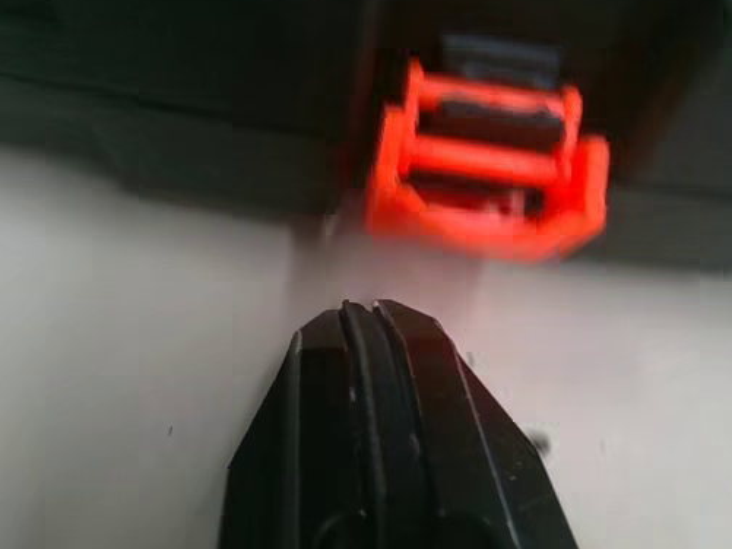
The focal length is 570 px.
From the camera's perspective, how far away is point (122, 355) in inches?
3.62

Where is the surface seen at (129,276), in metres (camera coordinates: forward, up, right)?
(0.096, 0.000, -0.041)

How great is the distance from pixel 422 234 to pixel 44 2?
0.054 m

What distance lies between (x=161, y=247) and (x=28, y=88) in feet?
0.110

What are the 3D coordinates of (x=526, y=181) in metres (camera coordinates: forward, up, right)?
(0.074, 0.012, 0.020)

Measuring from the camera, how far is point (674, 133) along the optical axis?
74 mm

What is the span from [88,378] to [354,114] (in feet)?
0.194

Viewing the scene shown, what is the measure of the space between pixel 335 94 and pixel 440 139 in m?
0.014

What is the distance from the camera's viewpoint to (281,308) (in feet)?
0.323

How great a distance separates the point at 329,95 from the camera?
2.84 inches

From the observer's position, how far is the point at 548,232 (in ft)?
0.243

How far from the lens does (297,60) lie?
6.7 cm

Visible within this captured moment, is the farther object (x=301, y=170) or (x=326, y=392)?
(x=301, y=170)

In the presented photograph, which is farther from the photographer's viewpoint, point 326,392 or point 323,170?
point 323,170

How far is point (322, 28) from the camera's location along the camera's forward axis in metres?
0.063

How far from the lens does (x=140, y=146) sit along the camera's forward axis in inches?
3.30

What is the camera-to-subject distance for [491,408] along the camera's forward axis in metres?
0.067

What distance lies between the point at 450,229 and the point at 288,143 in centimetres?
2.6

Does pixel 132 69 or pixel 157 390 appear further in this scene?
pixel 157 390

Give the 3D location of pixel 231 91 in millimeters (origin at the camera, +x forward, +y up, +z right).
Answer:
(71, 23, -17)
